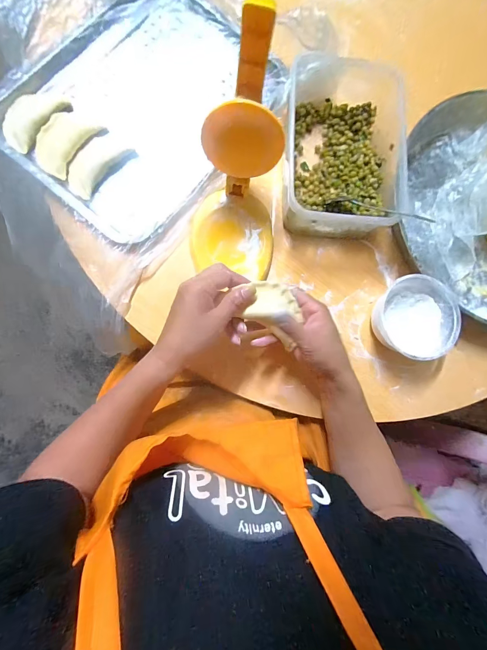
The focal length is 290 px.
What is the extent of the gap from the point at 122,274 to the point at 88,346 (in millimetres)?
852

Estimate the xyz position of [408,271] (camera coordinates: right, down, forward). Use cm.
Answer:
(25.4, -8.2, 45.0)

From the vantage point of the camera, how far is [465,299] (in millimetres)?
469

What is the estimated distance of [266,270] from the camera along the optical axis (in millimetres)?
433

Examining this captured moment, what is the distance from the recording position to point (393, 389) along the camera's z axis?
17.35 inches

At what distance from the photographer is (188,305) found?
30.3 centimetres

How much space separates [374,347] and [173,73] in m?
0.539

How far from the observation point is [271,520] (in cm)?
23.0

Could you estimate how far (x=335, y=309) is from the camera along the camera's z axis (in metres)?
0.448

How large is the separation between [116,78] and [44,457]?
0.544 m

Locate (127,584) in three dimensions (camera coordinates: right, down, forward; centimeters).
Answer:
(-6.8, 15.2, 17.1)

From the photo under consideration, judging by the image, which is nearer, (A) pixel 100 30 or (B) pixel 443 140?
(A) pixel 100 30

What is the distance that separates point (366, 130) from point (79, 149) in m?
0.441

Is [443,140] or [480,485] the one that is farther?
[480,485]

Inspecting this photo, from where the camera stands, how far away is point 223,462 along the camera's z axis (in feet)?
0.856

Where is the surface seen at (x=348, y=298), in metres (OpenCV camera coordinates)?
(0.163, -0.041, 0.453)

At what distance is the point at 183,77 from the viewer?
1.556ft

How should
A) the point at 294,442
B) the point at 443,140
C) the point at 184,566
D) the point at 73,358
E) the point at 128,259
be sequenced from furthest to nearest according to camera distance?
the point at 73,358, the point at 443,140, the point at 128,259, the point at 294,442, the point at 184,566

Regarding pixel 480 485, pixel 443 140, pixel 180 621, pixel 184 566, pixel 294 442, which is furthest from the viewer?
pixel 480 485

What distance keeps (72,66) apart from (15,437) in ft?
3.678

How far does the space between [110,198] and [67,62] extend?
21.1 centimetres

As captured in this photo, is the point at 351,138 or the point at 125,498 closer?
the point at 125,498

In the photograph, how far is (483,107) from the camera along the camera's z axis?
471 mm
